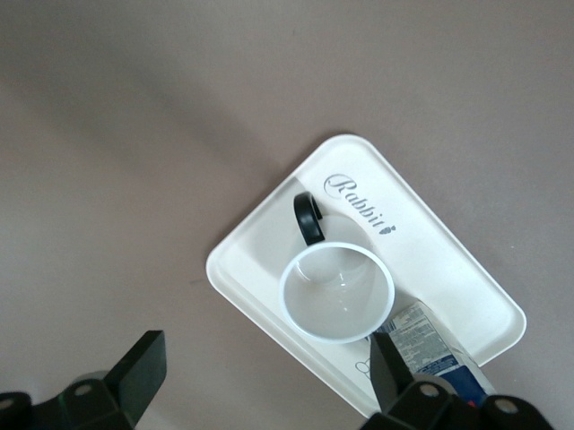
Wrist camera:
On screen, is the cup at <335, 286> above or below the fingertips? In the image, the cup at <335, 286> is above the fingertips.
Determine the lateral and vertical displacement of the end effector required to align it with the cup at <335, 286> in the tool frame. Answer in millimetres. The gripper should go 60 millimetres right and 29 millimetres down.
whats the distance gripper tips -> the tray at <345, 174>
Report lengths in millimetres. That's about 214 millimetres.
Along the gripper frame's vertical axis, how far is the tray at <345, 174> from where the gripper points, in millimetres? Move 90 millimetres up.
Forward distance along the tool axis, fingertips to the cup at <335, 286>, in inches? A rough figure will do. 8 inches in the pointing direction.
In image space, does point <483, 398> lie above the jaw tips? No.
